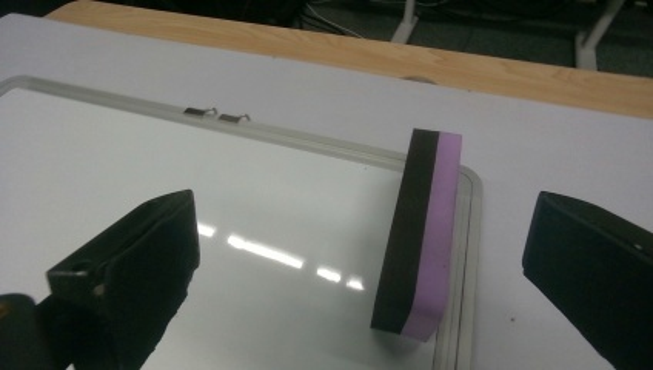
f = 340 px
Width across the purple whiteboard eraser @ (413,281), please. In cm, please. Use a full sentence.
A grasp on the purple whiteboard eraser @ (413,281) requires a jaw opening of about 2.8 cm.

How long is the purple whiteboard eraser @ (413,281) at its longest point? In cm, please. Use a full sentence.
The actual length of the purple whiteboard eraser @ (413,281) is close to 11.3 cm.

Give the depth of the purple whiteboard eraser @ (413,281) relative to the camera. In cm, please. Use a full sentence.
The camera depth at the purple whiteboard eraser @ (413,281) is 14.4 cm.

